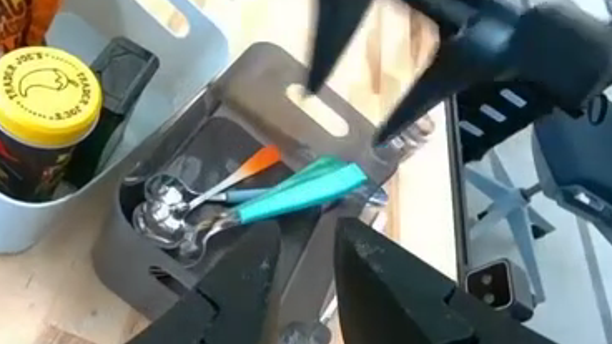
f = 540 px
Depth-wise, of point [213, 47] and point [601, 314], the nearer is point [213, 47].
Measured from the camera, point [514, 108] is 840 mm away.
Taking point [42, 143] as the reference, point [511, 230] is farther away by 1765 mm.
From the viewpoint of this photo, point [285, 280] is 377 mm away.
